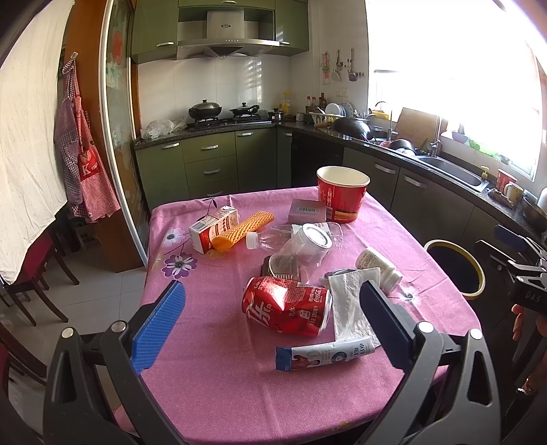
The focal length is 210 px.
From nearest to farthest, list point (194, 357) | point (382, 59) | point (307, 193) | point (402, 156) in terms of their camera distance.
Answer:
1. point (194, 357)
2. point (307, 193)
3. point (402, 156)
4. point (382, 59)

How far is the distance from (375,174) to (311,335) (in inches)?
37.91

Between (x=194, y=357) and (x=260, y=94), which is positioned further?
(x=260, y=94)

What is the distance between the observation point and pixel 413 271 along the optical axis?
13.47 inches

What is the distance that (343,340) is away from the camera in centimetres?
24.2

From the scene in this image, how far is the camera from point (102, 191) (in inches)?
36.04

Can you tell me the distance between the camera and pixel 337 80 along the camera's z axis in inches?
61.41

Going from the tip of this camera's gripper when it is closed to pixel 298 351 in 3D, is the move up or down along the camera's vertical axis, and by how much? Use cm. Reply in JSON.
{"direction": "down", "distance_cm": 11.0}

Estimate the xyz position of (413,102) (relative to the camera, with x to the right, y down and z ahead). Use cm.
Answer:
(103.9, -89.7, 109.3)

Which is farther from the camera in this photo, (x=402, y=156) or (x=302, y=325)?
(x=402, y=156)

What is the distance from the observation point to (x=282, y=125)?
168.3cm

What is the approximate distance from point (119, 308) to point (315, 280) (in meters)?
1.296

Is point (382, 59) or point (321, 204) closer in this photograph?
point (321, 204)

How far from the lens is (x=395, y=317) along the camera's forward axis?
71 mm

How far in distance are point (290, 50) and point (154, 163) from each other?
5.801 feet

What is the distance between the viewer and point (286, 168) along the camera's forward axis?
1.830 m

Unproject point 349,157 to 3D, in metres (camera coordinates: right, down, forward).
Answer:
(0.445, -0.383, 1.113)

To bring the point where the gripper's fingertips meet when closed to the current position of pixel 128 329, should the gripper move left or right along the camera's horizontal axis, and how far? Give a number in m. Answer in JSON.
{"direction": "left", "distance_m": 0.057}

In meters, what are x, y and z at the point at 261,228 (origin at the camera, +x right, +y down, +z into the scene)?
(-0.024, 0.009, 0.471)

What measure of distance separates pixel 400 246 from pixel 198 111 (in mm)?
1845

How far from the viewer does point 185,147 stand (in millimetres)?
1543

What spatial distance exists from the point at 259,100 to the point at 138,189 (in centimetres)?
155.8

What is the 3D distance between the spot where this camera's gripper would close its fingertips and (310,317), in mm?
132

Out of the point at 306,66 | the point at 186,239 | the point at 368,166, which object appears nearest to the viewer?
the point at 186,239

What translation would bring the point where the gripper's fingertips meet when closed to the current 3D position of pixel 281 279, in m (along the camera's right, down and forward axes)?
(0.014, 0.043, 0.160)

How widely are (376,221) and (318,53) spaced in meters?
2.059

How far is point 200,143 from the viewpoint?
1.582m
